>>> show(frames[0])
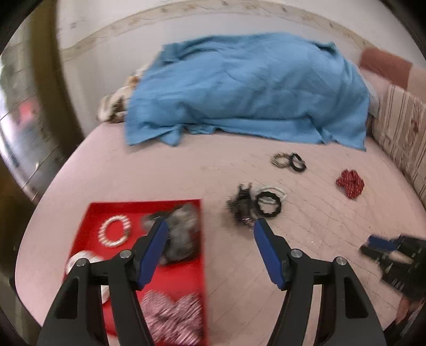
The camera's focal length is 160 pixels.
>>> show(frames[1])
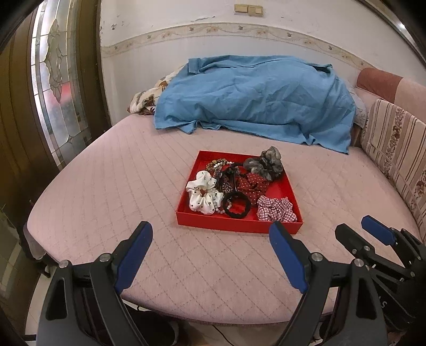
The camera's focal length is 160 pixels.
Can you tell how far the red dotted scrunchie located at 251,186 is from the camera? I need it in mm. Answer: 350 millimetres
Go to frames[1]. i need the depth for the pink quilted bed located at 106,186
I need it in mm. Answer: 372 millimetres
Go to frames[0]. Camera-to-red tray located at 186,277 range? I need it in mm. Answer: 204 millimetres
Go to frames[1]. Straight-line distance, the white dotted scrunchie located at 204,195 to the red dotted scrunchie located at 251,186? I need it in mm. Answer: 105 millimetres
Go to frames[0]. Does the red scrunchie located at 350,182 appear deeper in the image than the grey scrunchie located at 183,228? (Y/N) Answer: Y
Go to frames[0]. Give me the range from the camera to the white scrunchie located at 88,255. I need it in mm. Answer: 187 millimetres
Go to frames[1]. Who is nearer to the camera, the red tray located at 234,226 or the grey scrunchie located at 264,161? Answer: the red tray
